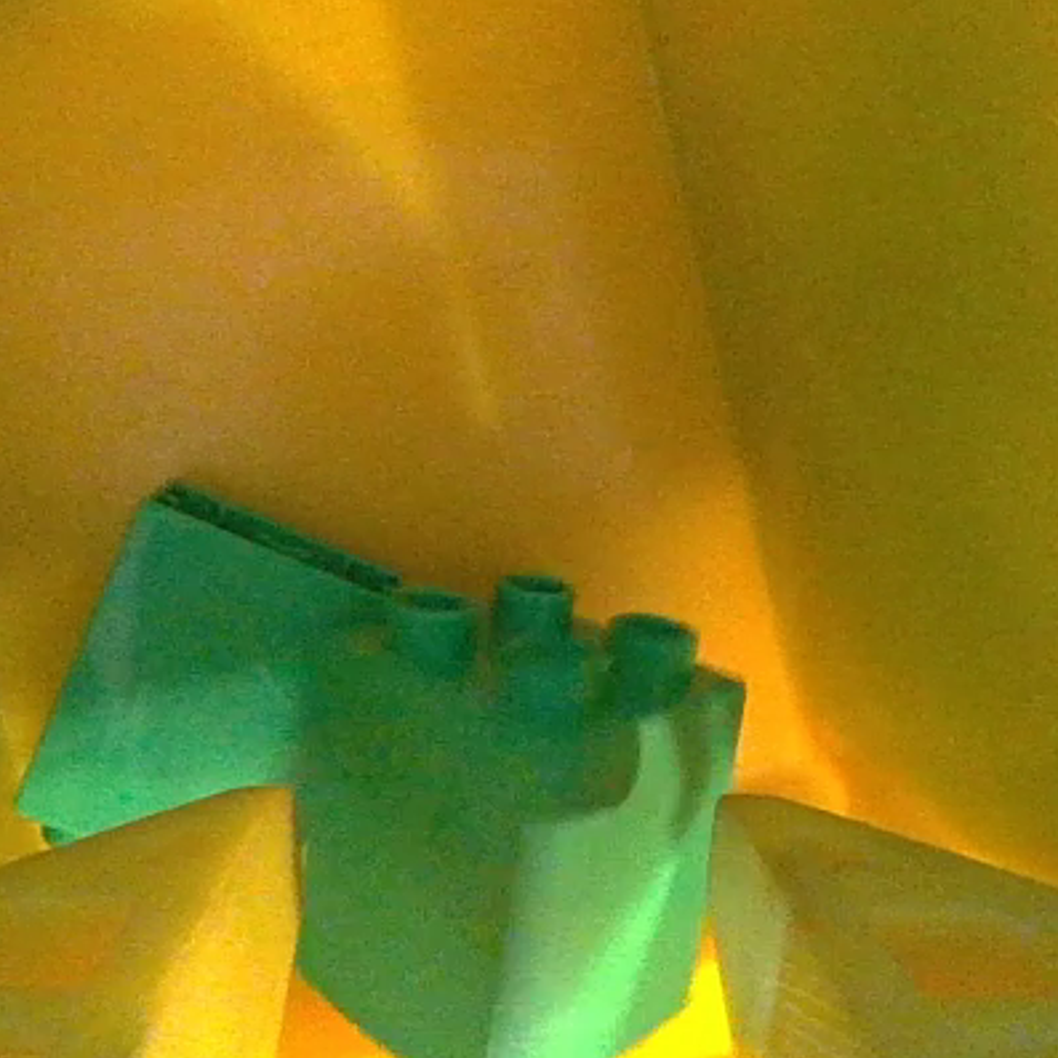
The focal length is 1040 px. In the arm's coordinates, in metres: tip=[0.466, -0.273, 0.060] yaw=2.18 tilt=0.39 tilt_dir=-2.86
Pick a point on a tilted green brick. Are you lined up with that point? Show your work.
Tilted green brick: at (435, 763)
Spot straight below the gripper: (501, 848)
Gap right in the picture ≈ -0.006 m
Gap up in the picture ≈ 0.007 m
Picture right, in the arm's axes = (cos(yaw), sin(yaw)) = (cos(2.18), sin(2.18)) = (-0.572, 0.820)
Picture up, in the arm's axes = (-sin(yaw), cos(yaw)) = (-0.820, -0.572)
Move = gap right · picture right + gap up · picture up = -0.006 · (-0.572, 0.820) + 0.007 · (-0.820, -0.572) = (-0.002, -0.009) m
New position = tip + move = (0.466, -0.273) + (-0.002, -0.009) = (0.464, -0.282) m
Length of the move = √((-0.002)² + (-0.009)²) = 0.009 m
Lined up (within 0.02 m)? 0.009 < 0.02, so yes
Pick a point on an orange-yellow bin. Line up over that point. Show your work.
Orange-yellow bin: at (968, 230)
Spot straight below the gripper: (501, 848)
Gap right in the picture ≈ 0.032 m
Gap up in the picture ≈ 0.053 m
Picture right, in the arm's axes = (cos(yaw), sin(yaw)) = (cos(2.18), sin(2.18)) = (-0.572, 0.820)
Picture up, in the arm's axes = (-sin(yaw), cos(yaw)) = (-0.820, -0.572)
Move = gap right · picture right + gap up · picture up = 0.032 · (-0.572, 0.820) + 0.053 · (-0.820, -0.572) = (-0.062, -0.004) m
New position = tip + move = (0.466, -0.273) + (-0.062, -0.004) = (0.404, -0.277) m
Length of the move = √((-0.062)² + (-0.004)²) = 0.062 m
Lined up to begin with (within 0.02 m)? 0.062 ≥ 0.02, so no
